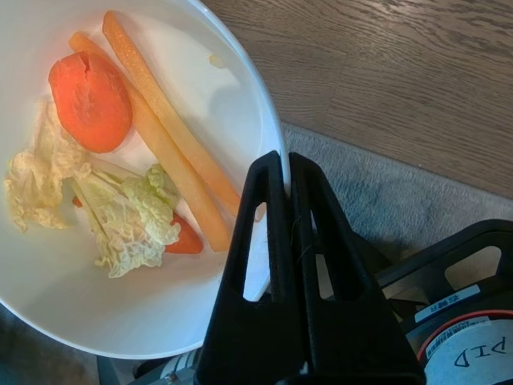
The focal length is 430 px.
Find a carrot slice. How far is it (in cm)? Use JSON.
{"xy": [88, 88], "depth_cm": 14.8}
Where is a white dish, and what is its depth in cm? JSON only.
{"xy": [133, 316], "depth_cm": 15.1}
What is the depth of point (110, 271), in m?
0.16
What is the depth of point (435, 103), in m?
0.71
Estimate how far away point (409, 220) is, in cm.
77.1
